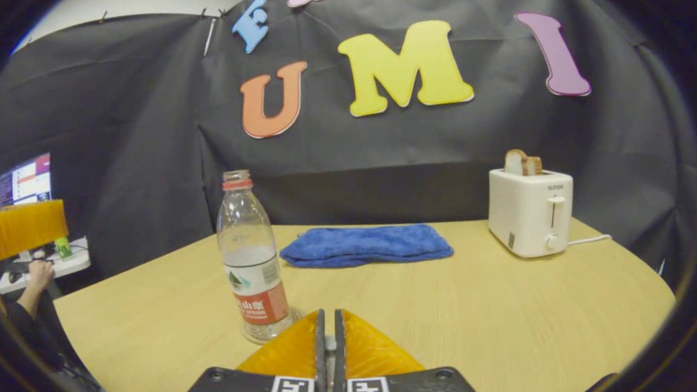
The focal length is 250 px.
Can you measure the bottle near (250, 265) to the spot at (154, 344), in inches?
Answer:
around 9.3 inches
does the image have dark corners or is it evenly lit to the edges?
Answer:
The corners are dark, with a vignette typical of a wide fisheye lens.
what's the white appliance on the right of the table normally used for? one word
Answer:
Toasting
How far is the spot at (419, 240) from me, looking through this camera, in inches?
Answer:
around 21.7 inches
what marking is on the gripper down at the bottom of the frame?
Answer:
There are black and white square fiducial-style tags on it.
